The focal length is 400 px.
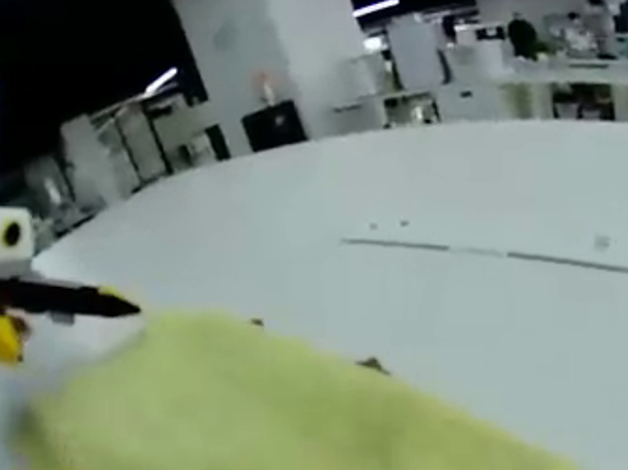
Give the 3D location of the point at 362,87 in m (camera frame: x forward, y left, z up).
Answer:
(2.462, -0.313, 0.988)

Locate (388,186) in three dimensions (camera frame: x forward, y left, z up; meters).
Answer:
(0.547, -0.105, 0.070)

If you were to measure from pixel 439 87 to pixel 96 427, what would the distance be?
7.482 ft

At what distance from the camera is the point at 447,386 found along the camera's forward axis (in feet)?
0.629

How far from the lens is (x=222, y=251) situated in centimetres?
50.5

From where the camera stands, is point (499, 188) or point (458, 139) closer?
point (499, 188)

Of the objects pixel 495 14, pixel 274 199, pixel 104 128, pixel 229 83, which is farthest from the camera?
pixel 104 128

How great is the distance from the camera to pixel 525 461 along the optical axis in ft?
0.413

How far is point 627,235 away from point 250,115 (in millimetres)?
2680

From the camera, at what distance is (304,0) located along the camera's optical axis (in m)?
2.663

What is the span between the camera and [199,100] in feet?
10.662

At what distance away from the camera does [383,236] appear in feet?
1.280

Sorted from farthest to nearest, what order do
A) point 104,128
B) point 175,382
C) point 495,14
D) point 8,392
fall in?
point 104,128 > point 495,14 > point 8,392 > point 175,382

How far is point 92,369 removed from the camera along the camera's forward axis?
317 mm

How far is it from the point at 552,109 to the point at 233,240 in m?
4.455

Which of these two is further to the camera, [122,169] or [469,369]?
[122,169]

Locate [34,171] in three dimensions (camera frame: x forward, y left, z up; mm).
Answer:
(4846, 4179, 1179)

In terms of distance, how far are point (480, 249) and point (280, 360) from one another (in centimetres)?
18.9

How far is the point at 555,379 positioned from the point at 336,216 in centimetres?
35.4

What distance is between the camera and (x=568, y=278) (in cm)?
24.2

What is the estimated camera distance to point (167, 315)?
37.0cm

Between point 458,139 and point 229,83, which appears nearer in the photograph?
point 458,139

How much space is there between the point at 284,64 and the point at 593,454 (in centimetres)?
283.5
